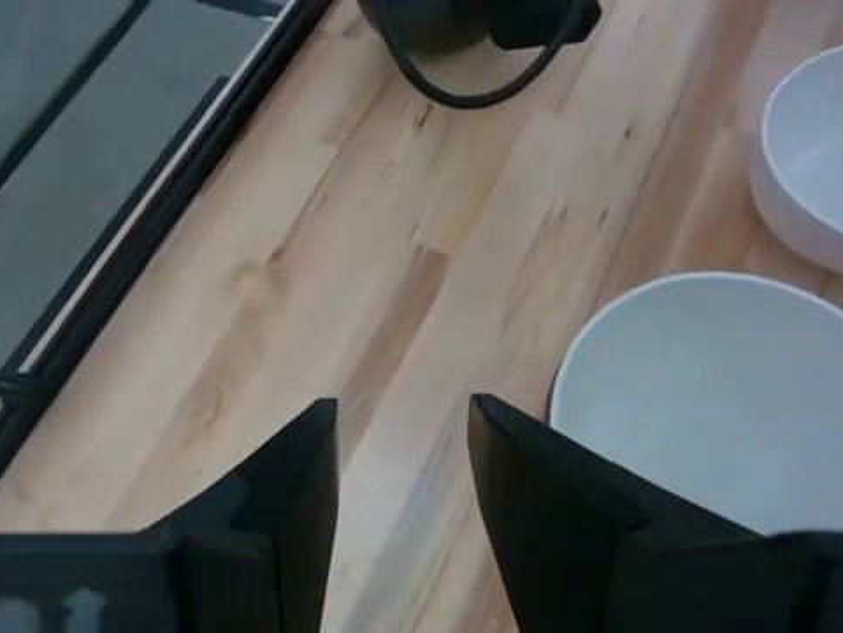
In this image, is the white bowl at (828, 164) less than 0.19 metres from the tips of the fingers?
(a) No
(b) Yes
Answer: a
